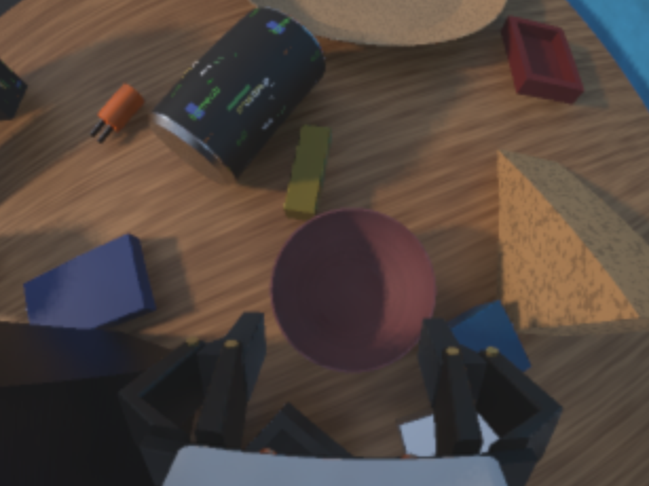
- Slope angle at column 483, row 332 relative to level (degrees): 0
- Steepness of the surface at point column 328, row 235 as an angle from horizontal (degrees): 58
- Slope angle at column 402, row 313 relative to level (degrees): 54
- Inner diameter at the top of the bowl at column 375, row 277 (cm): 9
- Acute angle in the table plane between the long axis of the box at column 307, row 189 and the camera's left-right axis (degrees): 80
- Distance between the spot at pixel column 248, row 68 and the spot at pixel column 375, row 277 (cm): 15
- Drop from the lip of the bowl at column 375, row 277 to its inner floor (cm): 4
